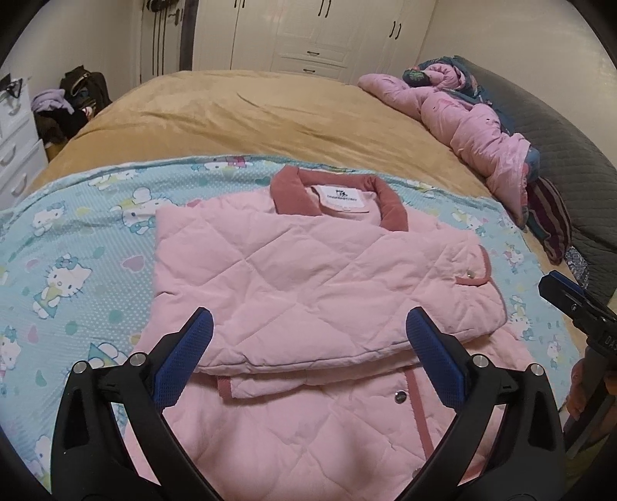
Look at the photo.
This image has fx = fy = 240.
**How far away from the viewer does the surface at (370, 56) sit, in cm?**
About 188.2 cm

**How far away from the viewer does the surface at (403, 104) sit, in cm?**
About 109.4 cm

**How far away from the viewer does the surface at (120, 192) sit, in cm?**
About 31.9 cm

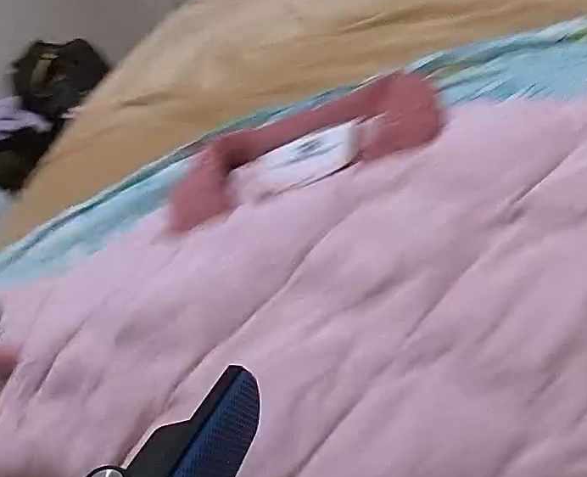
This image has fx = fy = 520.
**How far away from the viewer does the surface at (538, 43) sit, in cm?**
About 39.9 cm

**How far away from the viewer does the surface at (37, 36) sit, in cm?**
About 232.9 cm

**How far away from the viewer does the surface at (571, 75) sit, in cm?**
About 35.6 cm

